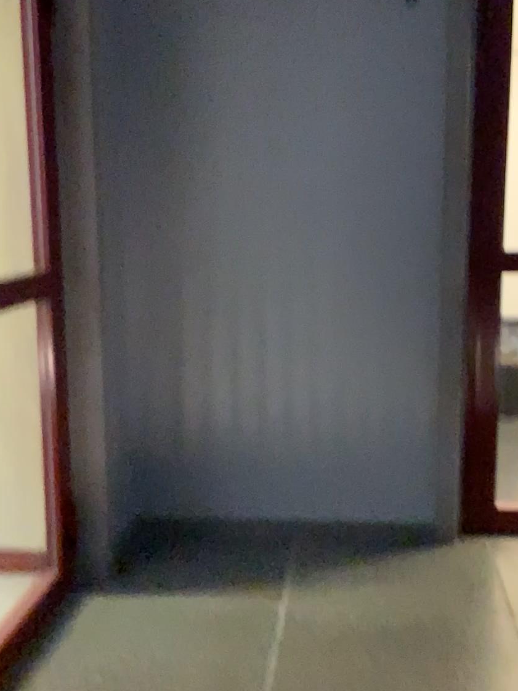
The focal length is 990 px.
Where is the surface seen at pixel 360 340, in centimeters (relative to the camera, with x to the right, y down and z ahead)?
(38, -2, 372)

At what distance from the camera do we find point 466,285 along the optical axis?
3703 millimetres

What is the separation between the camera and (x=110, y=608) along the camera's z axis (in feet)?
10.3

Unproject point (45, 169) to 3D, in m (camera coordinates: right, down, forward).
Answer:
(-0.69, -0.57, 3.20)

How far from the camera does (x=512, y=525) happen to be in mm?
3842

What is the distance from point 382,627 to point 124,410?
140cm

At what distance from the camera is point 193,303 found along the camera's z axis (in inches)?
149

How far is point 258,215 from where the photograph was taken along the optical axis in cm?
370

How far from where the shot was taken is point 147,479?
3.92 m

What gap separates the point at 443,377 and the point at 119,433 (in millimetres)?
1277

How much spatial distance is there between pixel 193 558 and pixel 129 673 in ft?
2.90

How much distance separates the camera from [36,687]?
8.68 feet

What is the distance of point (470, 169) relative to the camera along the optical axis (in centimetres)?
366

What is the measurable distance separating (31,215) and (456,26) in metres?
1.64

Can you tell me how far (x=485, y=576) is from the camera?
339 cm

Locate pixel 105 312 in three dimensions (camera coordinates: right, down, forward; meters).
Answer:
(-0.59, -0.13, 3.80)

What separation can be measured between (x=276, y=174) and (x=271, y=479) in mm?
1170
